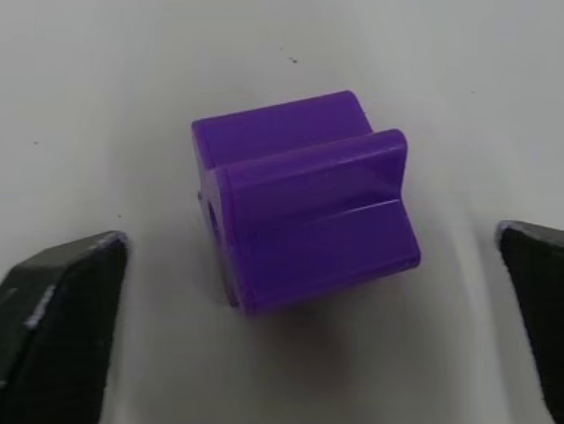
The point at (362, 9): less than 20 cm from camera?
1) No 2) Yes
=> 2)
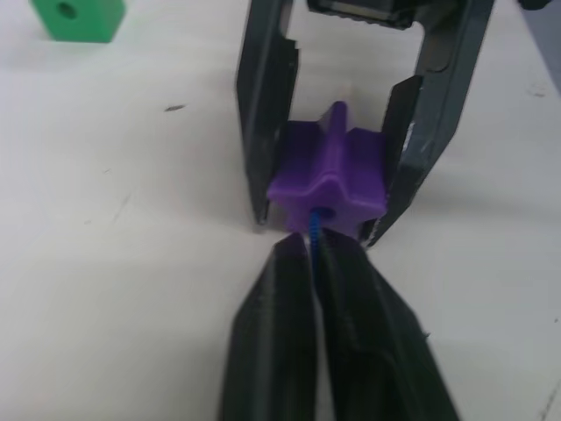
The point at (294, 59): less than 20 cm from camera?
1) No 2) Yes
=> 2)
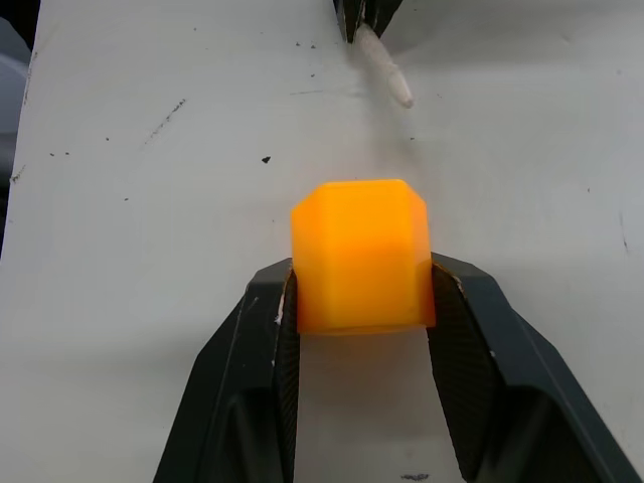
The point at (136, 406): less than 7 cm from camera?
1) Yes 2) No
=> 2)
